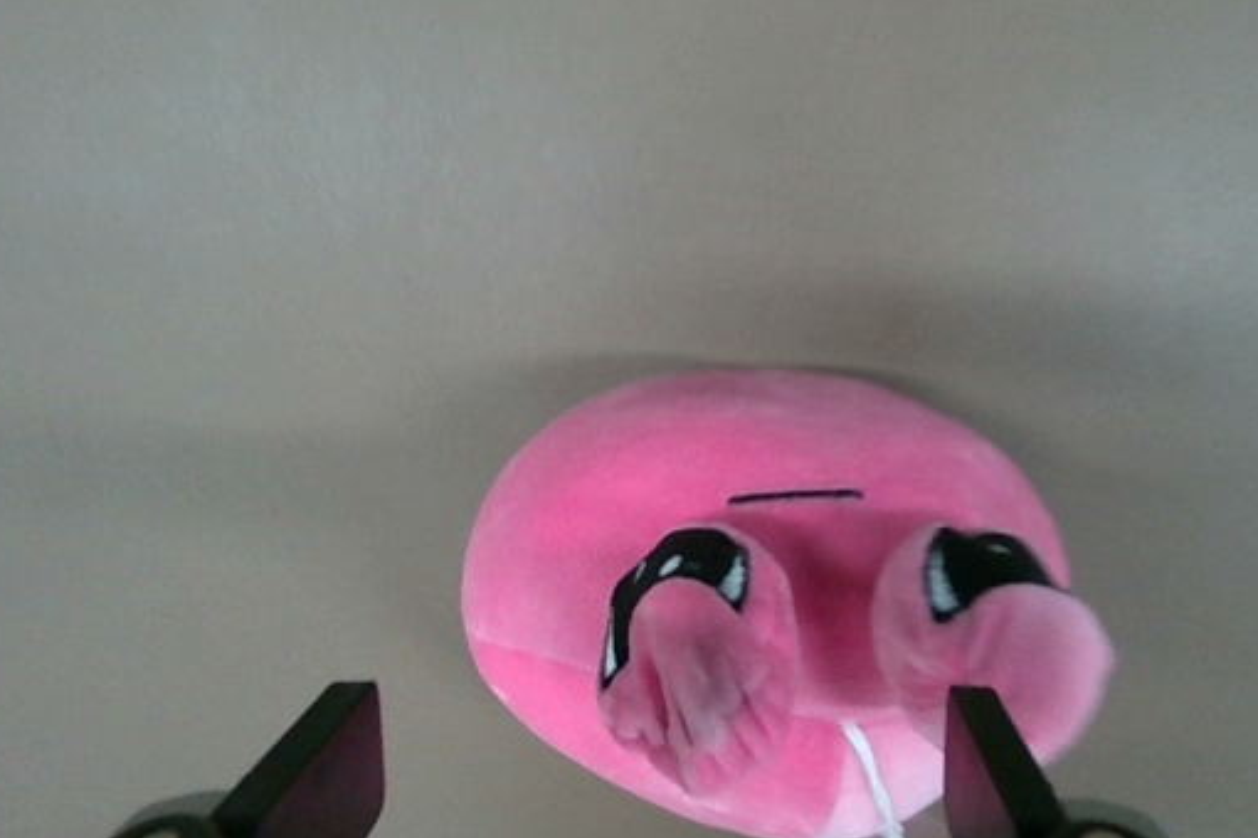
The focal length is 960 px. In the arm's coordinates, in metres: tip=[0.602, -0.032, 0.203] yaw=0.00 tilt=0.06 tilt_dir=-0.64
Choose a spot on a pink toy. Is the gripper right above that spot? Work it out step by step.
Pink toy: pixel (741, 573)
Spot straight below the gripper: (665, 680)
Gap right in the image ≈ 0.017 m
Gap up in the image ≈ 0.016 m
Image right, in the arm's axes = (cos(yaw), sin(yaw)) = (cos(0.00), sin(0.00)) = (1.000, 0.000)
Image up, in the arm's axes = (-sin(yaw), cos(yaw)) = (0.000, 1.000)
Move = gap right × image right + gap up × image up = 0.017 × (1.000, 0.000) + 0.016 × (0.000, 1.000) = (0.017, 0.016) m
Goal = tip + move = (0.602, -0.032) + (0.017, 0.016) = (0.619, -0.016) m
Length of the move = √(0.017² + 0.016²) = 0.023 m
Lined up (within 0.02 m)? 0.023 ≥ 0.02, so no
